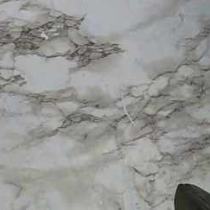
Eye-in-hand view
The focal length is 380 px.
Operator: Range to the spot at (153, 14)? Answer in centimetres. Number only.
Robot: 47
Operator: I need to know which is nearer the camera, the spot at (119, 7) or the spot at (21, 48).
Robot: spot at (21, 48)
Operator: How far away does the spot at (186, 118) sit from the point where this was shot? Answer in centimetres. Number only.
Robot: 44
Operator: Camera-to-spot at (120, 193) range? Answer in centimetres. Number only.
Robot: 37
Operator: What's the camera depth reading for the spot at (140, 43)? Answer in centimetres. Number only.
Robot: 44
